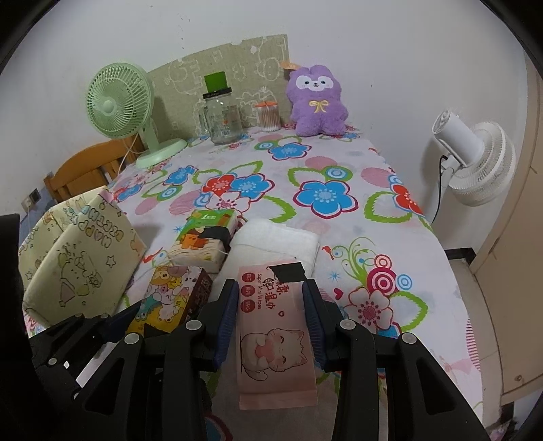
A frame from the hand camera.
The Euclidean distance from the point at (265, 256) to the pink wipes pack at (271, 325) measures 7 cm.
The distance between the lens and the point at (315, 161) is 33 cm.
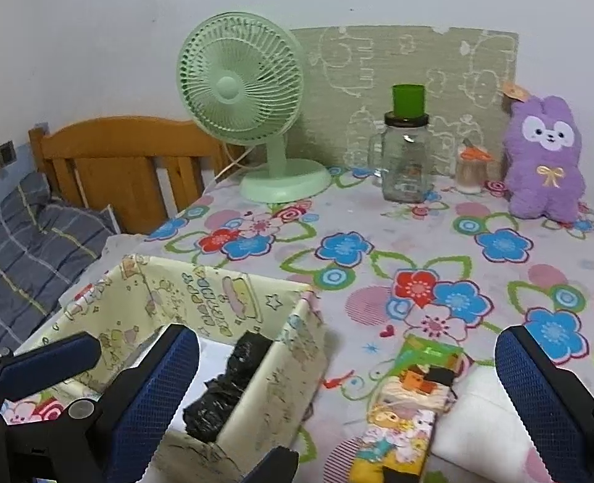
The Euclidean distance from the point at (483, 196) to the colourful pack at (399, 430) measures 47 cm.
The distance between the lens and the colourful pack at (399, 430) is 25 cm.
